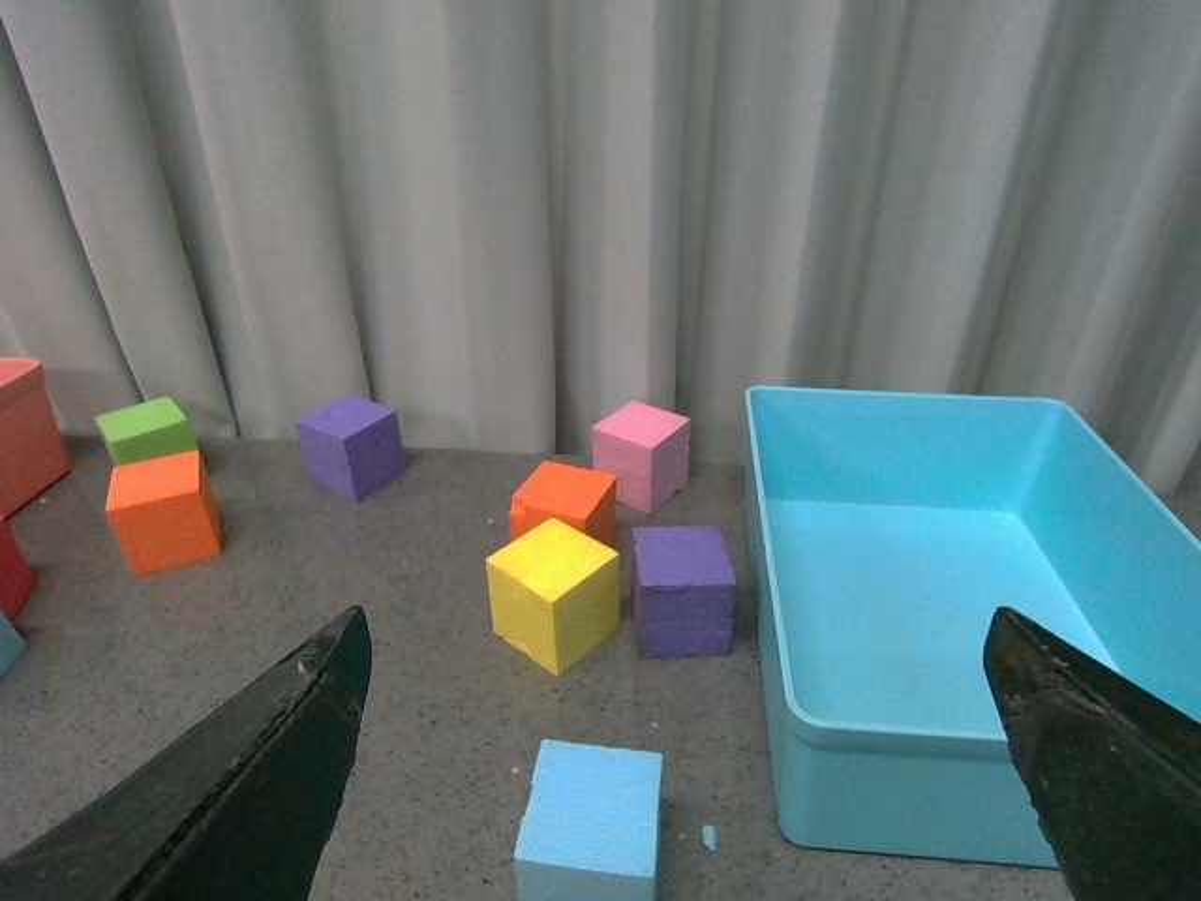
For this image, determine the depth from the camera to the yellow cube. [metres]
It's about 0.443 m away.

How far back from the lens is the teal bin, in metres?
I'd say 0.608 m.

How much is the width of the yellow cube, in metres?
That'd be about 0.092 m.

